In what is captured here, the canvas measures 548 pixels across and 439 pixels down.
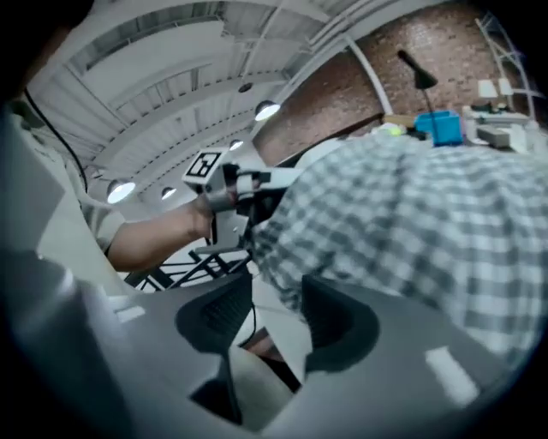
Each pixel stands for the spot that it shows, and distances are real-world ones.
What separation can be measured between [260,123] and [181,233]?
5743 mm

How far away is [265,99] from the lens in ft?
11.925

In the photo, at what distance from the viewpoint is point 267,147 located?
5.488 m

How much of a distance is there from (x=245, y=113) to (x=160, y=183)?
4.424 m

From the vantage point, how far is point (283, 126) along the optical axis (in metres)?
3.898

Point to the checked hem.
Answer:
[282, 257]

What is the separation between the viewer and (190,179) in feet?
0.527

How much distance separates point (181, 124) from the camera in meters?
2.449

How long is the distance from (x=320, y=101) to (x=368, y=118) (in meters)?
1.644

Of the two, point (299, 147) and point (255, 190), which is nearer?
point (255, 190)

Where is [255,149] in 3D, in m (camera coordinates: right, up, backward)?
(-1.047, 3.292, -6.226)

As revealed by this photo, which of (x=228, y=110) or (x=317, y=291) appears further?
(x=228, y=110)

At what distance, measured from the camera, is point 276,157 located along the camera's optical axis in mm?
5416

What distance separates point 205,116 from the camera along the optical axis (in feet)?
9.251

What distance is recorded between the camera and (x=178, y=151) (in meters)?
3.255

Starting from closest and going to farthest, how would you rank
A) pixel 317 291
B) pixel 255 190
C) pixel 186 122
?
pixel 317 291 → pixel 255 190 → pixel 186 122

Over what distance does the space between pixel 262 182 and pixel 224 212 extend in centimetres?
6.2

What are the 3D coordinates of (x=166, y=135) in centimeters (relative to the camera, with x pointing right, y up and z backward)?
(-278.3, 199.6, -239.1)
